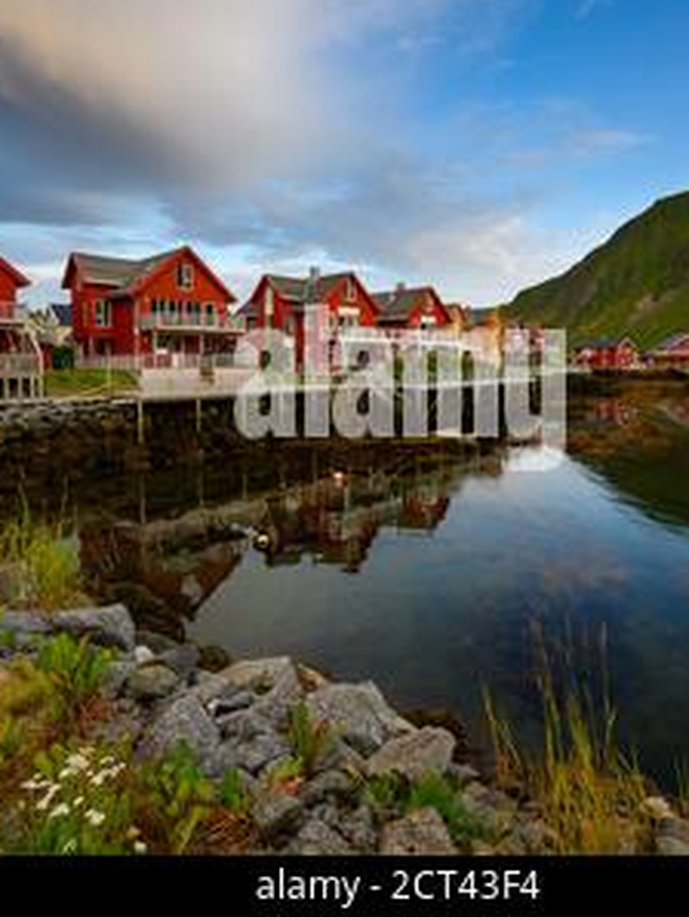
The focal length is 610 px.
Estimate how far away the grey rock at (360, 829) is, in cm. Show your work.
Opposite edges: (359, 806), (359, 853)
True span ~ 29.6 cm
Span in the image = 853 - 806 = 47 px
Distance = focal length * true span / span in the image = 610 * 29.6 / 47 = 384.2 cm
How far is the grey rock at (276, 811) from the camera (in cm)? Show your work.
Opposite edges: (253, 814), (304, 814)
True span ~ 31.4 cm
Span in the image = 304 - 253 = 51 px
Distance = focal length * true span / span in the image = 610 * 31.4 / 51 = 375.6 cm
